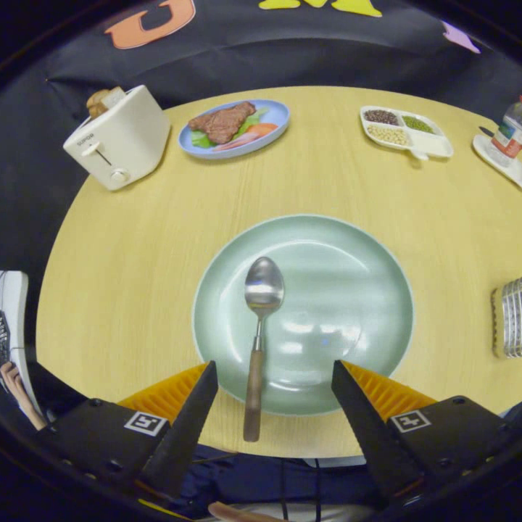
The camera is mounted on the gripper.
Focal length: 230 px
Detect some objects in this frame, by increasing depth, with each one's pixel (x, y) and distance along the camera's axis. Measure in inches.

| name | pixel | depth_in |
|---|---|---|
| green plate | [347, 297] | 8.7 |
| metal spoon | [264, 289] | 9.0 |
| white divided tray | [422, 146] | 10.9 |
| brown steak | [220, 126] | 12.9 |
| blue oval plate | [273, 117] | 13.7 |

